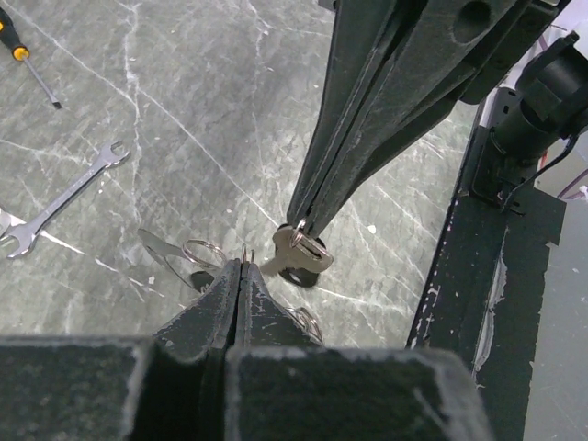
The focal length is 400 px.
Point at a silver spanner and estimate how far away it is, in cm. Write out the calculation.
Location: (24, 231)
Endpoints: (17, 241), (116, 154)
Span in pixels = √((116 - 17)² + (241 - 154)²) = 132 px
True span ≈ 13.8 cm
Distance = focal length · true span / span in pixels = 400 · 13.8 / 132 = 41.8 cm
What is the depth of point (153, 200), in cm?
43.9
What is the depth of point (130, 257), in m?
0.41
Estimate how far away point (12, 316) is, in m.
0.37
